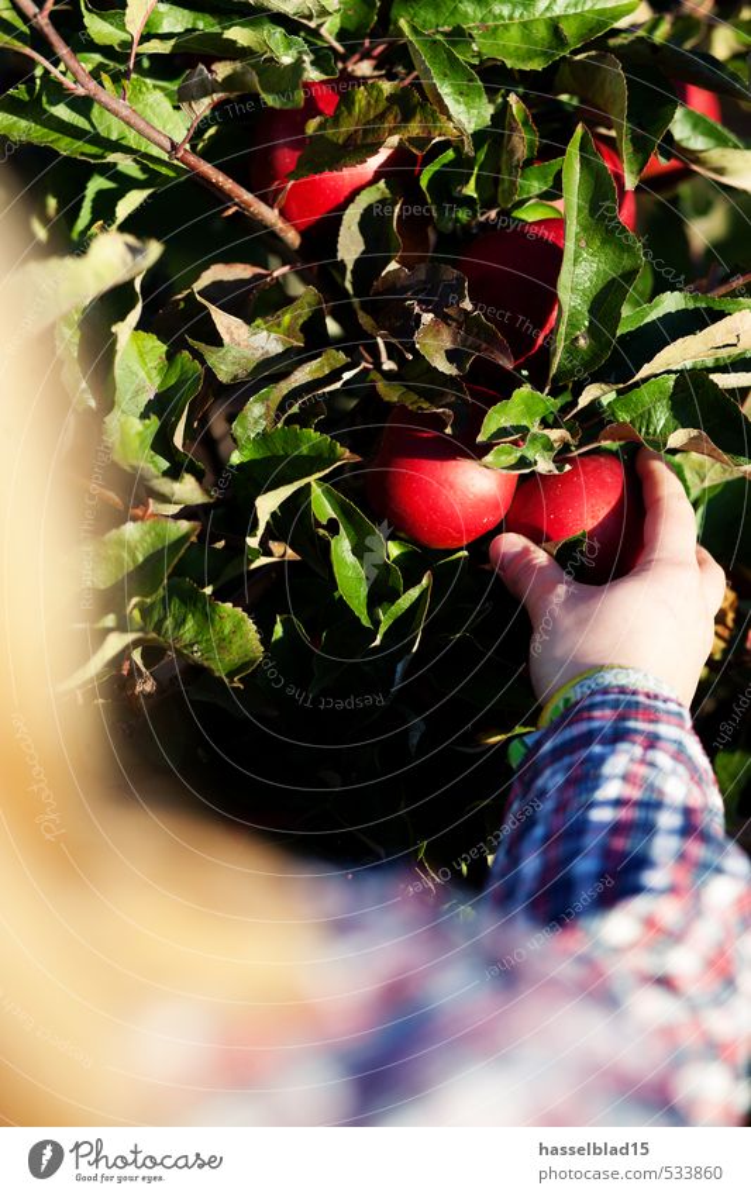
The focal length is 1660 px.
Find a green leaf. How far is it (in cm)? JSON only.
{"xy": [591, 264], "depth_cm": 63.8}
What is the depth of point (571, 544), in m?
0.657
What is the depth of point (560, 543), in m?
0.651
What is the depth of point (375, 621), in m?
0.659
